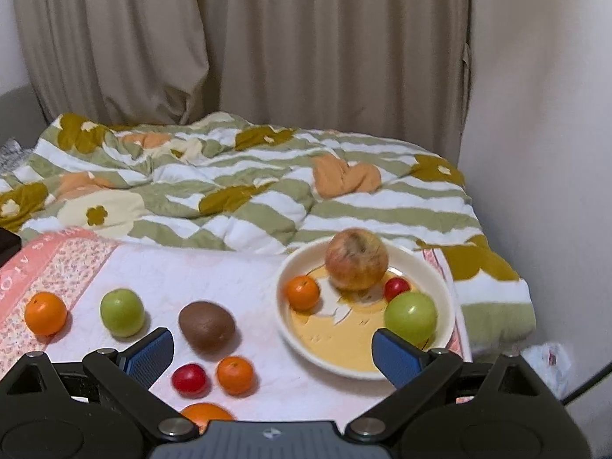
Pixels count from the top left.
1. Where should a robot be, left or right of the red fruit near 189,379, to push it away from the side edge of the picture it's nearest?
left
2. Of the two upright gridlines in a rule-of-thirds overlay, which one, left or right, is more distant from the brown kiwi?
right
